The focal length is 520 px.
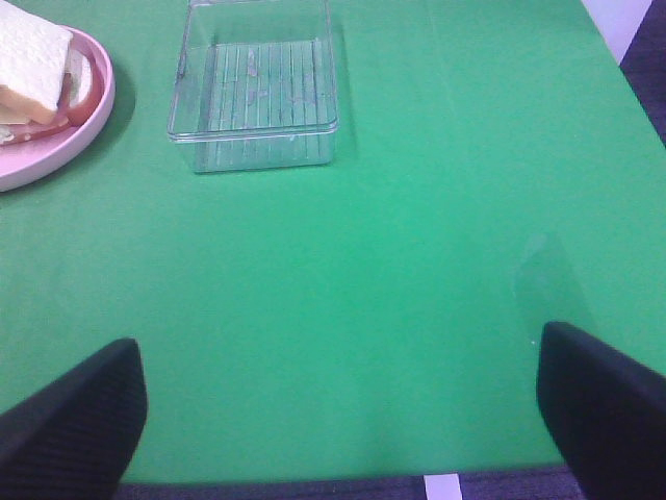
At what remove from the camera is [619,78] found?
1.608 ft

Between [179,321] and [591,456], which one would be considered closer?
[591,456]

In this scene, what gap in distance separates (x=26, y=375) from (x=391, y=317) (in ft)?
0.795

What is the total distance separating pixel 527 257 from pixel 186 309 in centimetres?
24.8

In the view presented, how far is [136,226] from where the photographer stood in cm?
40.4

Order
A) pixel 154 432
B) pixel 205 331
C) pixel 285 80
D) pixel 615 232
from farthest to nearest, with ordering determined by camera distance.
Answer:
1. pixel 285 80
2. pixel 615 232
3. pixel 205 331
4. pixel 154 432

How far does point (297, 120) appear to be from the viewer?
0.465 metres

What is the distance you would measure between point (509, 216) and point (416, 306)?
11.0 centimetres

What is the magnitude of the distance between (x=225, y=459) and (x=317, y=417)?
0.059 meters

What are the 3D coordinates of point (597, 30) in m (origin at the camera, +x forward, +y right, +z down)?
(0.532, 0.268, -0.203)

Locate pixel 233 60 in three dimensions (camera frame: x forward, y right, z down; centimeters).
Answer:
(51.2, -9.7, -16.7)

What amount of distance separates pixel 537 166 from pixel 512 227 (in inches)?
2.72

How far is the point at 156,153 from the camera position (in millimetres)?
446

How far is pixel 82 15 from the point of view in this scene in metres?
0.557

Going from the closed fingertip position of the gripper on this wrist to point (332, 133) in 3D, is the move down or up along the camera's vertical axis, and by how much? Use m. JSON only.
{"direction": "up", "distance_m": 0.108}

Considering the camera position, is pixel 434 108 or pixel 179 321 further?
pixel 434 108

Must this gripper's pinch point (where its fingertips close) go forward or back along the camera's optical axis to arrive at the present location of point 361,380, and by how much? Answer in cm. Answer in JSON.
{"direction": "forward", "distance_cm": 21.4}

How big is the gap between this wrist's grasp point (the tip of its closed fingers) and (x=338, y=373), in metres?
0.226

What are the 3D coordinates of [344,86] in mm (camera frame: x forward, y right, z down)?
(490, 11, -136)

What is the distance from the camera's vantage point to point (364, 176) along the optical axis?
43.0cm

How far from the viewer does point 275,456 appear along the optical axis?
1.019 ft

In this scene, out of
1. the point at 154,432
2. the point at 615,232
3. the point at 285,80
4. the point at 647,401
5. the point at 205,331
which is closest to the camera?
the point at 647,401

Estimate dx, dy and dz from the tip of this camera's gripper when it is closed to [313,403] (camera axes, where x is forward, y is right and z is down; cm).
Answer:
(20.7, -1.2, 7.6)

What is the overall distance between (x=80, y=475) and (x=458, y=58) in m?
0.497

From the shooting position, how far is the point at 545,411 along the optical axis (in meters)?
0.118

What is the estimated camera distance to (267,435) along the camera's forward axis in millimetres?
317

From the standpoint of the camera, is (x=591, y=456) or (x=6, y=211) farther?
(x=6, y=211)
